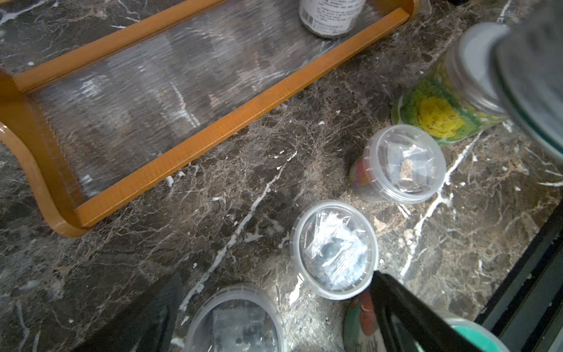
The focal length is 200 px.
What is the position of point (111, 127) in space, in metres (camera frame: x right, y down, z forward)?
(-0.194, -0.048, 0.233)

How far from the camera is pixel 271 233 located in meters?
0.213

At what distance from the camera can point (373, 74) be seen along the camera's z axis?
0.925 feet

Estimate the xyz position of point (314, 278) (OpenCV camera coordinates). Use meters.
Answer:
(0.027, 0.074, 0.144)

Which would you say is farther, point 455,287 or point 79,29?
point 79,29

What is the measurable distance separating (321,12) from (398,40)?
14.6 centimetres

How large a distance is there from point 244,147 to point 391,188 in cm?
16.0

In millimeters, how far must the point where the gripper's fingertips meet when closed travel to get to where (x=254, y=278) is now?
119

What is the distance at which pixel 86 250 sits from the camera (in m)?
0.196

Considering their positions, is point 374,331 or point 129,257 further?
point 129,257

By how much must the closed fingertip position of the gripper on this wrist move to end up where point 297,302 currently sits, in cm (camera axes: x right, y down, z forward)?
(2.1, 7.3, 10.2)

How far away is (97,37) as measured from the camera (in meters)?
0.267

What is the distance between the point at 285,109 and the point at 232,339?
22.3cm

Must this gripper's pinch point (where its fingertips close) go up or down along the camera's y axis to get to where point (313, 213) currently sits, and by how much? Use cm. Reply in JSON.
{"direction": "up", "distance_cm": 1.8}

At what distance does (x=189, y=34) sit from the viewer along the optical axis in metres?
0.277

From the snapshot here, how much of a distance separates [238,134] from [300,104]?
0.291ft

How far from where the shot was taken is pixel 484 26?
0.180 m

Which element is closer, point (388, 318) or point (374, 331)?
point (388, 318)

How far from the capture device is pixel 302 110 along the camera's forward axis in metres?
0.258

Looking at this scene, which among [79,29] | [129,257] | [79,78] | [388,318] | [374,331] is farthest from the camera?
[79,29]

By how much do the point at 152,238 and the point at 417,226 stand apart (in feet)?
0.954

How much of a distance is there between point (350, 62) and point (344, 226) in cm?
23.2

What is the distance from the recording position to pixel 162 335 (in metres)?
0.082

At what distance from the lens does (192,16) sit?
28.5 cm

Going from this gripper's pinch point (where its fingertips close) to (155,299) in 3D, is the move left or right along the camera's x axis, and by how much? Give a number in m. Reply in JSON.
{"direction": "left", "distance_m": 0.048}

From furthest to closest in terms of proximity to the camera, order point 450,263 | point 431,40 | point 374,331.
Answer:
point 431,40, point 450,263, point 374,331

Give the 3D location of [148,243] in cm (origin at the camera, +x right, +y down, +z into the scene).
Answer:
(-13.1, 7.0, 20.2)
